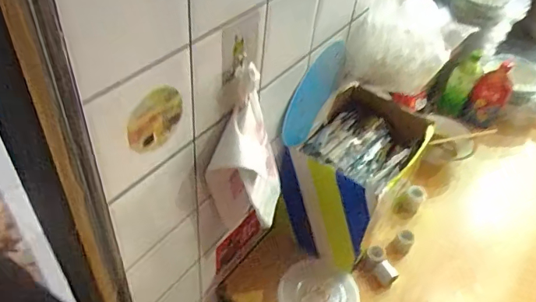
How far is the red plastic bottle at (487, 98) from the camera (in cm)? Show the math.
Edge pixels: (509, 60), (472, 125)
Actual size ≈ 22.6 cm
Size in the image = √((509 − 472)² + (125 − 60)²) = 75 px
Focal length ≈ 450 px
Distance from the camera = focal length × actual size ÷ size in the image = 450 × 22.6 ÷ 75 = 135.6 cm
